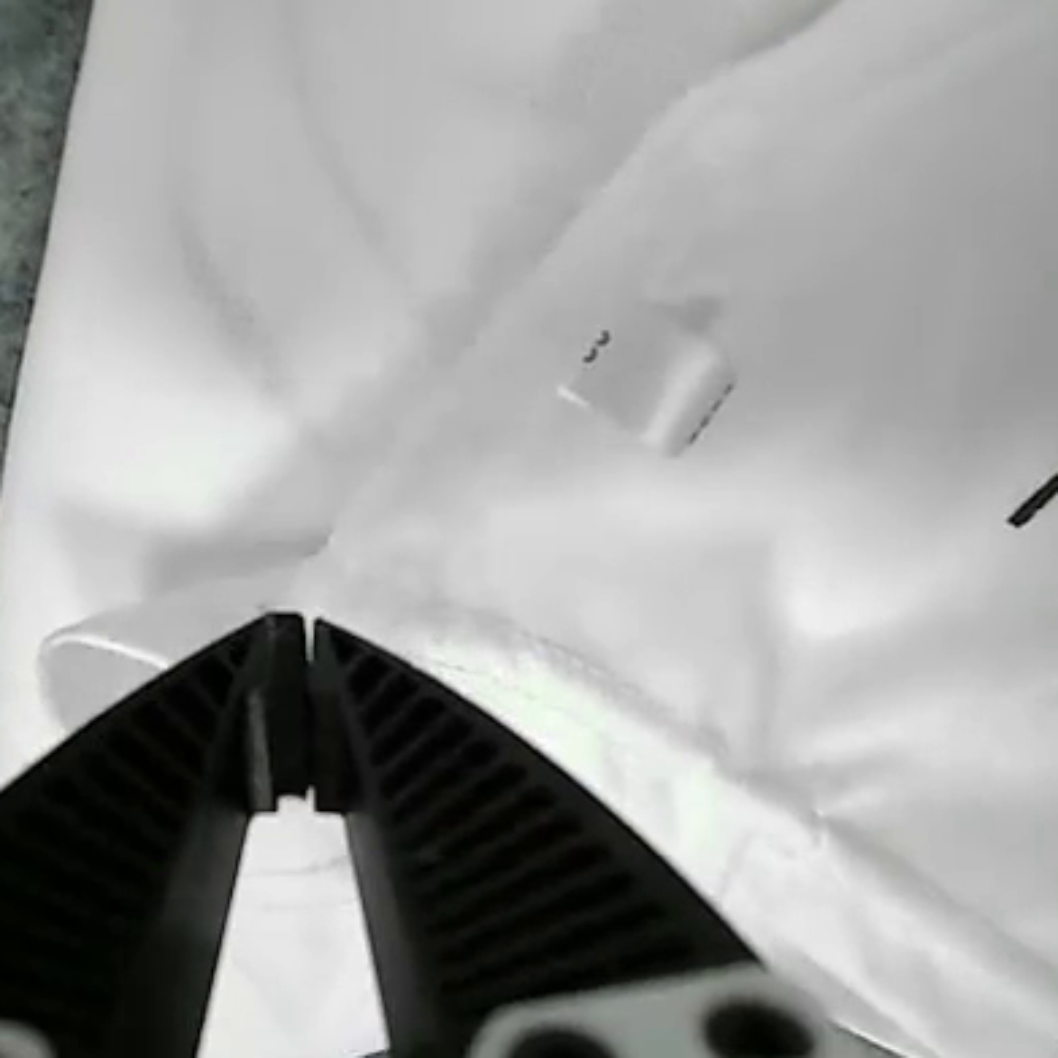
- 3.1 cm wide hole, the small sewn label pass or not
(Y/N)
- Y
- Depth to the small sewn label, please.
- approximately 16 cm
